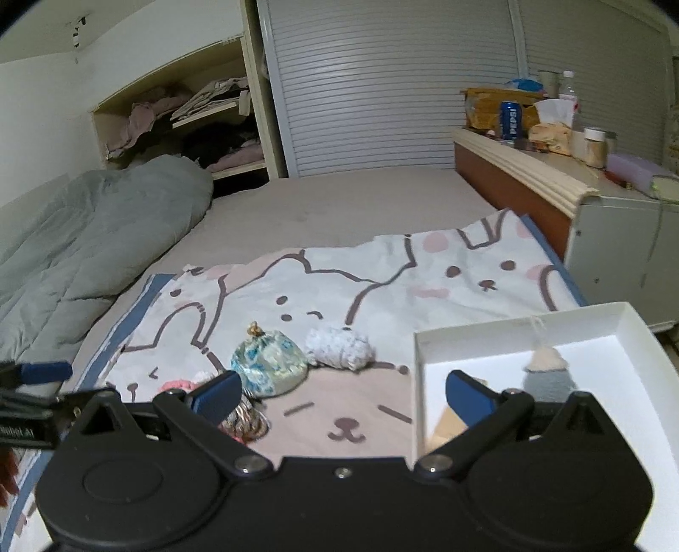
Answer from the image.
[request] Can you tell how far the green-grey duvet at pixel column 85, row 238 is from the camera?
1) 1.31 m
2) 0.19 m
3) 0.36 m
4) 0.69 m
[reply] 4) 0.69 m
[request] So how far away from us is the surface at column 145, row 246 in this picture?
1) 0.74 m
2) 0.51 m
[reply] 1) 0.74 m
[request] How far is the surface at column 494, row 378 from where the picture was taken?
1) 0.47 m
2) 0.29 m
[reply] 2) 0.29 m
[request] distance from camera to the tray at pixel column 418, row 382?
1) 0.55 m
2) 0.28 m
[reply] 2) 0.28 m
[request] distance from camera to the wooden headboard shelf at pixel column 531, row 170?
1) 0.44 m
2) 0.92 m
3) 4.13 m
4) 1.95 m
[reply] 1) 0.44 m
